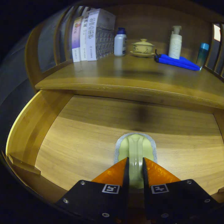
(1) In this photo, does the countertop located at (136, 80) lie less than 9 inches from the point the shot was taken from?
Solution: Yep
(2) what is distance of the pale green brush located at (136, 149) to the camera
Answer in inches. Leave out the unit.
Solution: 5.2
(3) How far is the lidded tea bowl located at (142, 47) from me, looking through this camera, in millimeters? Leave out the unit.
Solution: 248
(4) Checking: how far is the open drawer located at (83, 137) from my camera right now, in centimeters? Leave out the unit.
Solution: 21.5
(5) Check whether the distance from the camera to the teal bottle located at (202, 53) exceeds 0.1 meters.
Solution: Yep
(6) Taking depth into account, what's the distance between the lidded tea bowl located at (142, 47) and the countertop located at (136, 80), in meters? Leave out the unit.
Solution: 0.213
